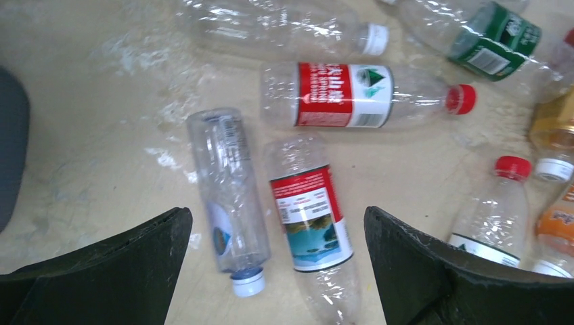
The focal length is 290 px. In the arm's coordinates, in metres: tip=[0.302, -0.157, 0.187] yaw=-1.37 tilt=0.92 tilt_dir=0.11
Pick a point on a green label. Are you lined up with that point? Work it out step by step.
Green label: pixel (503, 49)
Where the gripper would land if lowered vertically: (265, 198)
Gap right in the picture ≈ 0.237 m
Gap up in the picture ≈ 0.154 m
Picture right, in the arm's axes = (cos(yaw), sin(yaw)) = (cos(-1.37), sin(-1.37)) = (0.199, -0.980)
Picture up, in the arm's axes = (-sin(yaw), cos(yaw)) = (0.980, 0.199)
Move = gap right × picture right + gap up × picture up = 0.237 × (0.199, -0.980) + 0.154 × (0.980, 0.199) = (0.198, -0.202) m
Target = tip + move = (0.302, -0.157) + (0.198, -0.202) = (0.500, -0.359) m
Distance to move = √(0.198² + (-0.202)²) = 0.283 m
Lined up (within 0.02 m)? 0.283 ≥ 0.02, so no
